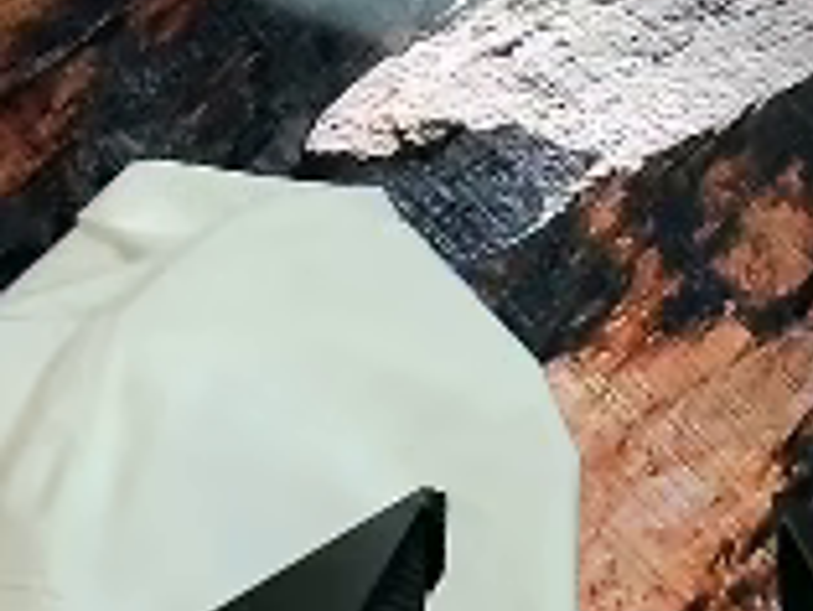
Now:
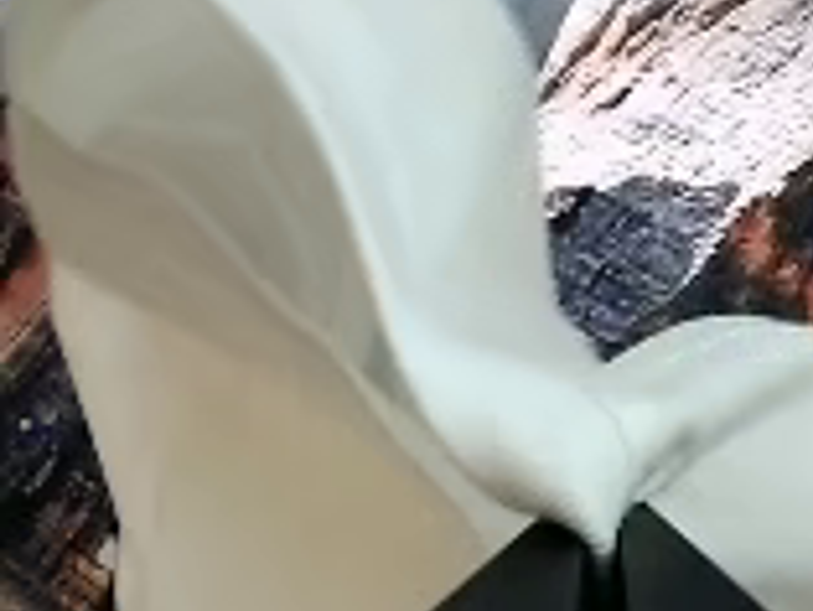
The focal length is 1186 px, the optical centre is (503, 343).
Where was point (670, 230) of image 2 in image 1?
[528, 182]
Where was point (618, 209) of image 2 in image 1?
[484, 152]
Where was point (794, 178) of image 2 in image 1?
[653, 160]
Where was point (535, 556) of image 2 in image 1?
on the gripper
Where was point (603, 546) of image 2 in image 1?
moved
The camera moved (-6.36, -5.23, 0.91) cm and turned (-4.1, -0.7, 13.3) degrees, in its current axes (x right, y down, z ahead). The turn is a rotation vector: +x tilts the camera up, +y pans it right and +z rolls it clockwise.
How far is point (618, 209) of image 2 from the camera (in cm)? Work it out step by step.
In image 1: (484, 152)
Lens distortion: small
Corrected for the turn = (484, 152) rotated by (4.1, 0.7, -13.3) degrees = (444, 73)
Shift in x = 444 - 618 = -174 px
Pixels from centre = 444 - 503 = -59 px
Depth = (focal length * move right - pixels from centre * move ahead) / shift = (1186 * (-6.36) - (-59) * 0.91) / (-174) = (-7542.96 - (-53.69)) / (-174) = -7489.27 / (-174) = 43.0 cm
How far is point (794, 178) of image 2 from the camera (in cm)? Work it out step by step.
In image 1: (653, 160)
Lens distortion: small
Corrected for the turn = (653, 160) rotated by (4.1, 0.7, -13.3) degrees = (613, 40)
Shift in x = 613 - 794 = -181 px
Pixels from centre = 613 - 503 = 110 px
Depth = (focal length * move right - pixels from centre * move ahead) / shift = (1186 * (-6.36) - 110 * 0.91) / (-181) = (-7542.96 - 100.1) / (-181) = -7643.06 / (-181) = 42.2 cm
